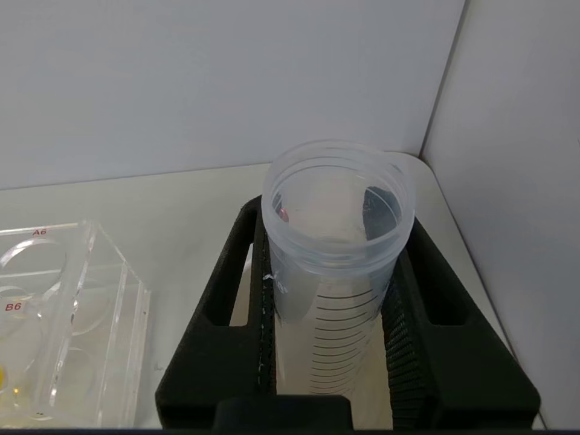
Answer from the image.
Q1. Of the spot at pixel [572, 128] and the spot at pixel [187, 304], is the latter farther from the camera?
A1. Yes

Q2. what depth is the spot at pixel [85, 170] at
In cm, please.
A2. 28.4 centimetres

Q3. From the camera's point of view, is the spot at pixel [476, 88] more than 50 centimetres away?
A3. No

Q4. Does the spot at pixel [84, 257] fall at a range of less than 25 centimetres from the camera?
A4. Yes

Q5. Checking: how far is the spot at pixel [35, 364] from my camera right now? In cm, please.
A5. 14.7 centimetres

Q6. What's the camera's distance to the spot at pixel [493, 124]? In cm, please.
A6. 20.0 centimetres

